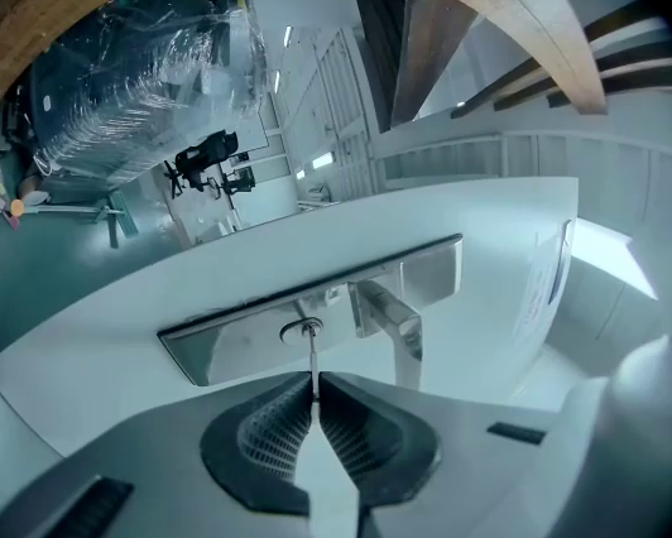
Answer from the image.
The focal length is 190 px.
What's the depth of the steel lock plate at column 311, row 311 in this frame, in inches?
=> 6.7 inches
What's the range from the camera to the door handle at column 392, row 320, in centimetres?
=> 14.4 centimetres
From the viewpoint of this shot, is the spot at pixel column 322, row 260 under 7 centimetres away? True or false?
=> False
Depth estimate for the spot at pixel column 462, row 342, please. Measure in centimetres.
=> 30.6 centimetres
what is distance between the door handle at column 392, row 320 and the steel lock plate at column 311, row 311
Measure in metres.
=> 0.071 metres
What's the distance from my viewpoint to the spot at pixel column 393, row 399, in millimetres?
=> 69 millimetres
